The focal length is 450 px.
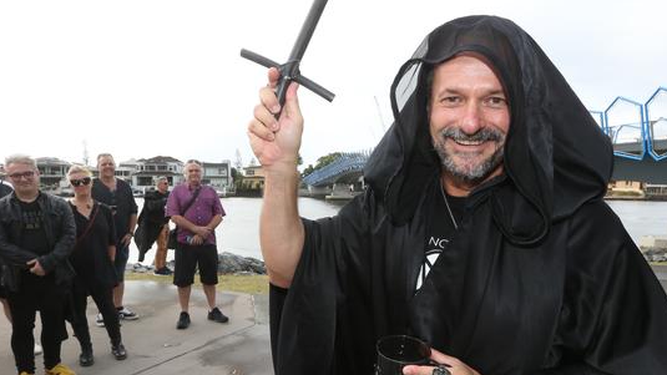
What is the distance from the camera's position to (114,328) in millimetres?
4862

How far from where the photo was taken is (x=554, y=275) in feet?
4.88

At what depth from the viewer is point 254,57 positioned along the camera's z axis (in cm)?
156

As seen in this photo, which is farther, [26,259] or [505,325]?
[26,259]

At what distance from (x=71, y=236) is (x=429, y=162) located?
3803mm

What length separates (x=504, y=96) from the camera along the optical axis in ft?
5.52

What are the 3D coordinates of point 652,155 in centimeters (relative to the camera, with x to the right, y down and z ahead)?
(1207, -123, 1624)

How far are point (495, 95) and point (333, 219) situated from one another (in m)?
0.82

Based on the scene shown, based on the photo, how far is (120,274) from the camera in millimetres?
6165

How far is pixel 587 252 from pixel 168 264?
1223cm

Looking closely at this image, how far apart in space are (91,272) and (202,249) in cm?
140

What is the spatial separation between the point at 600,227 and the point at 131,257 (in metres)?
18.8

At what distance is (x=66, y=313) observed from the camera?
469 centimetres

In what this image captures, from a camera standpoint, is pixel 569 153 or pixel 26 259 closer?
pixel 569 153

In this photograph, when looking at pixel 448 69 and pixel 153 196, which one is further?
pixel 153 196

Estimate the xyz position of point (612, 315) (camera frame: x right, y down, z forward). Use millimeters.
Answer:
(911, 419, 1411)

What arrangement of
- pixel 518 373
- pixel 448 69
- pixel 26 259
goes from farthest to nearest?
pixel 26 259 > pixel 448 69 > pixel 518 373

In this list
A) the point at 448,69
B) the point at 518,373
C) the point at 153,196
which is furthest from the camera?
the point at 153,196

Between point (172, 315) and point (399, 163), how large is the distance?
5431 millimetres

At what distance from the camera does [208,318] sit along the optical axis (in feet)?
20.1

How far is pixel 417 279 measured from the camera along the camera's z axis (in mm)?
1684

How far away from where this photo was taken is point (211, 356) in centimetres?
486

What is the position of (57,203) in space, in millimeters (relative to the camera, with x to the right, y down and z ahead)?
(-2613, 153, 4434)
